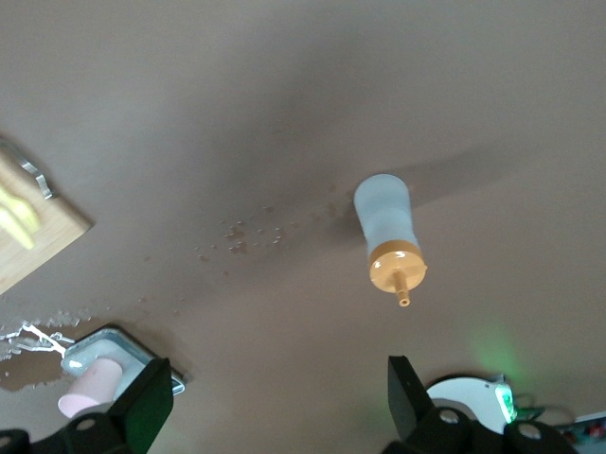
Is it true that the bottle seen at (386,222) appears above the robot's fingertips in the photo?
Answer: Yes.
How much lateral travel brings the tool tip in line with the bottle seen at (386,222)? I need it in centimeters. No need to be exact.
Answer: That's 10 centimeters right.
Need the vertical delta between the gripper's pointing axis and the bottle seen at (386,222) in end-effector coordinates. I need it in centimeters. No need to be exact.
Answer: Go 4 centimeters up.
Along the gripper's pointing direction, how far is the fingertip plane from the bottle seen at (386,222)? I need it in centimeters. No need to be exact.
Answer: I'd say 23 centimeters.
